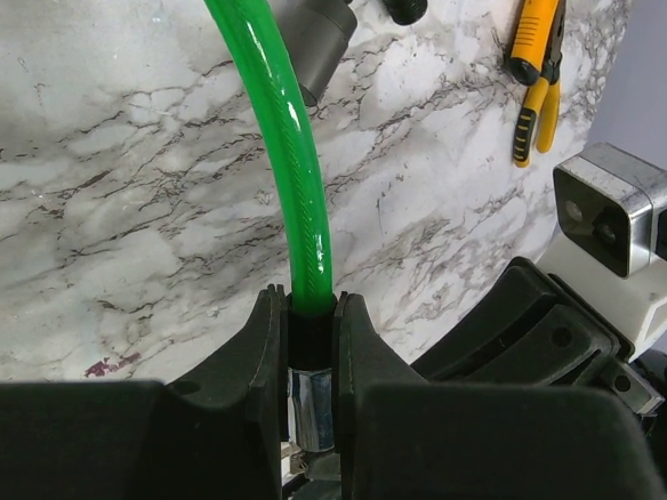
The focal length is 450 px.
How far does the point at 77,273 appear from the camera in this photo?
18.6cm

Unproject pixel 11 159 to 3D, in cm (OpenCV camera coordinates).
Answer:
(-11.0, -3.1, 15.3)

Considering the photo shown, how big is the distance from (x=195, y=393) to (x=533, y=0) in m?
0.359

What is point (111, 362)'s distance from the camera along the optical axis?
0.215m

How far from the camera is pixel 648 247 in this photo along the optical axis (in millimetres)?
166

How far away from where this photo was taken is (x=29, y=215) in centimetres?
16.4

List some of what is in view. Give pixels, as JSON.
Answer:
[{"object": "green cable lock", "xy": [296, 138]}]

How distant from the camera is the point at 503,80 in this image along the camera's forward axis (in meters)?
0.357

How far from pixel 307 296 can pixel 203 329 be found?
0.140 m

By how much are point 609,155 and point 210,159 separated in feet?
0.551

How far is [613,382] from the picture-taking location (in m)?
0.166

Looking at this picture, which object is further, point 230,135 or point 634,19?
point 634,19

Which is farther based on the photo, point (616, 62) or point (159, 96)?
point (616, 62)

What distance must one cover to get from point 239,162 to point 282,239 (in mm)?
58

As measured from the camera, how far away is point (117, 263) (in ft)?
0.643

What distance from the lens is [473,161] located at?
38.0cm

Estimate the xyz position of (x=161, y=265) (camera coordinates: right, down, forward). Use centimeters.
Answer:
(-8.1, 0.7, 21.2)

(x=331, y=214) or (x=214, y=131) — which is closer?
(x=214, y=131)
